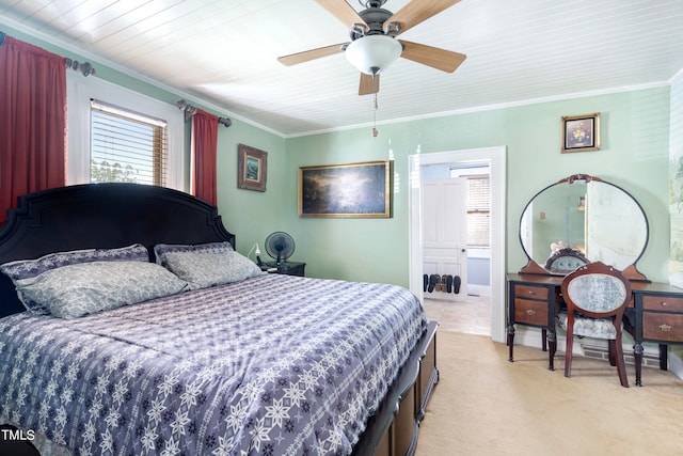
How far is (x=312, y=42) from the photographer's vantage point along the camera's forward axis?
2262 mm

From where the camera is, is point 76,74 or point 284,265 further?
point 284,265

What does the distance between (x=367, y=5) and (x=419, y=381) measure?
2.17 metres

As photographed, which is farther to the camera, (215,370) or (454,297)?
(454,297)

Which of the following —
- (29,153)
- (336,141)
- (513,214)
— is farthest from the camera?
(336,141)

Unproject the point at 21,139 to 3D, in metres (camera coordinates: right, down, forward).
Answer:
(-2.04, -0.57, 2.04)

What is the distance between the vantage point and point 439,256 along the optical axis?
5414 mm

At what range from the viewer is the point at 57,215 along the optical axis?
6.97 feet

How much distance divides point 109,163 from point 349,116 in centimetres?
250

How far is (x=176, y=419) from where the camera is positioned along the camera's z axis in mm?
1010

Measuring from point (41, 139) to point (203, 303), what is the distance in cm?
158

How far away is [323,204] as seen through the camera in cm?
436

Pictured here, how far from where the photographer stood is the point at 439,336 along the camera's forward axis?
12.0 ft

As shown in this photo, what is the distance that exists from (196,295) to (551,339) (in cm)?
291

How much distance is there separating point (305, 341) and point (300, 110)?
2.96 metres

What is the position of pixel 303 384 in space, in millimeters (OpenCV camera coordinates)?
(-127, 524, 1065)

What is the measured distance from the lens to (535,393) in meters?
2.40

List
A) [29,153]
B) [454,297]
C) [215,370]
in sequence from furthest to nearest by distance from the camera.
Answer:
[454,297] → [29,153] → [215,370]

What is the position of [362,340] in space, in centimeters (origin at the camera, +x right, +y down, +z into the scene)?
(10, 52, 148)

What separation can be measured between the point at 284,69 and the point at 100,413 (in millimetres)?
2533

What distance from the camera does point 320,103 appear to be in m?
3.42

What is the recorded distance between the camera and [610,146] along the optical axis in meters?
3.06

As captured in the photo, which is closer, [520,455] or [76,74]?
[520,455]
